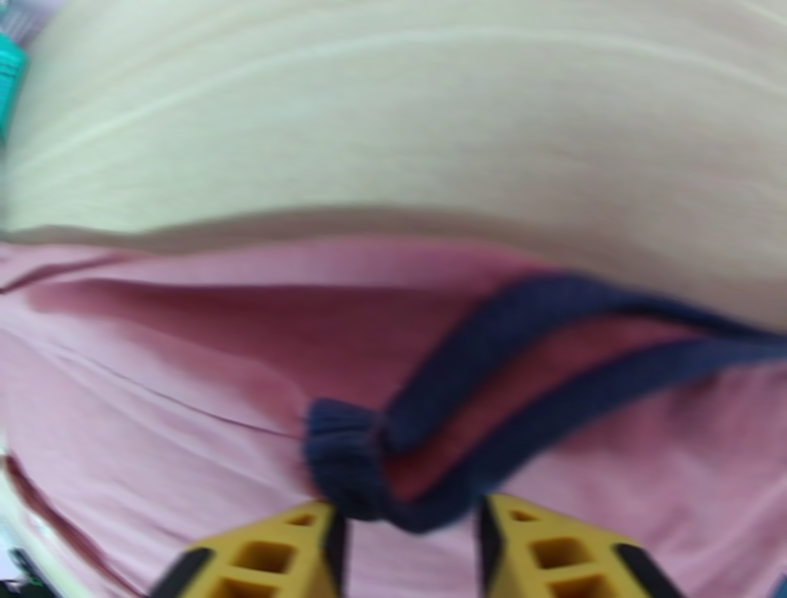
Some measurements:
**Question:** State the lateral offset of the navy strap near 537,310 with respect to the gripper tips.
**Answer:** right by 3.5 cm

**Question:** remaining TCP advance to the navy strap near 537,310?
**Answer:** 4.4 cm

